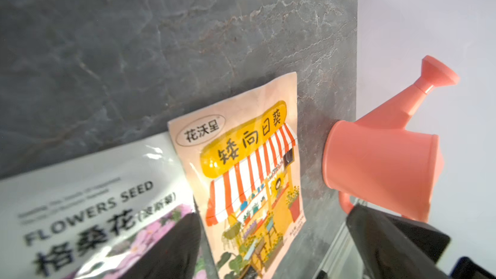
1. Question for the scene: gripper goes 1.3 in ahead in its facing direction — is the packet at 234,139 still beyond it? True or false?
True
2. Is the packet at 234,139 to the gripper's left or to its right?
left
